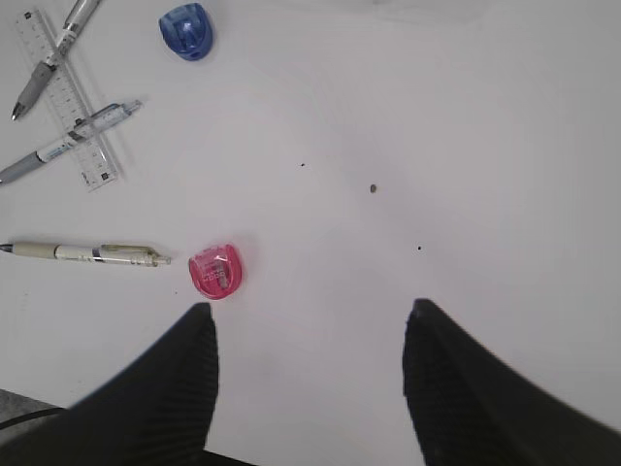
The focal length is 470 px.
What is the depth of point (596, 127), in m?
0.35
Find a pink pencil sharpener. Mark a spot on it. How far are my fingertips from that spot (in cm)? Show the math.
Where the fingertips would meet: at (307, 314), depth ≈ 12.1 cm
Pink pencil sharpener: at (214, 267), depth ≈ 37.1 cm
Forward = object depth − fingertip depth = 37.1 − 12.1 = 25.0 cm
Right of the fingertips ≈ -7.5 cm
Down from the fingertips ≈ 1.6 cm
Straight-line distance = √(forward² + right² + down²) = √(25.0² + (-7.5)² + 1.6²) = 26.1 cm
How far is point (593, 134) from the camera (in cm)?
35.3
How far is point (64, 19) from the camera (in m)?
0.41
